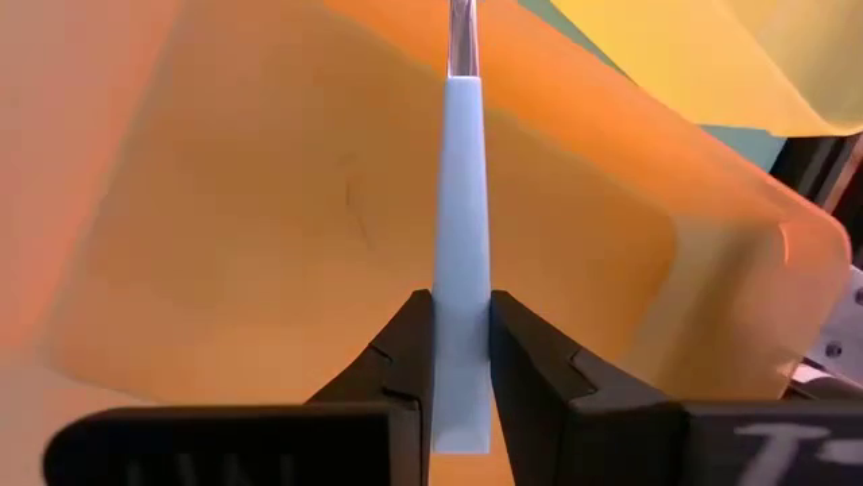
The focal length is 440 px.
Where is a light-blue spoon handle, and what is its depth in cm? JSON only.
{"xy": [459, 203], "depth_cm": 10.1}
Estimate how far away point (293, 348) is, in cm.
18.0
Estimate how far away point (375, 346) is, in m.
0.07
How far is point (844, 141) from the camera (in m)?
0.20
